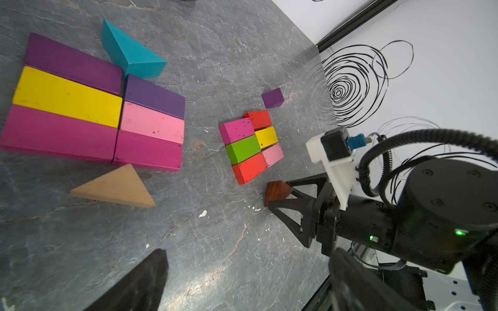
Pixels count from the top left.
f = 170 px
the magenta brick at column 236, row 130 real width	29 mm.
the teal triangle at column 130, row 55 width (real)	29 mm.
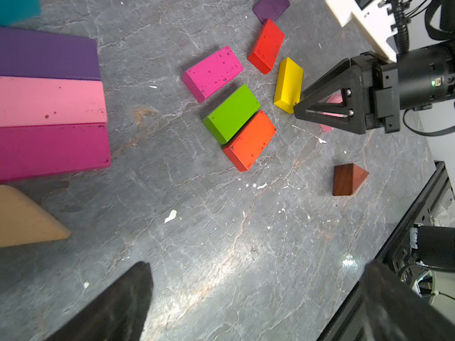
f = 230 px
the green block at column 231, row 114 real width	29 mm.
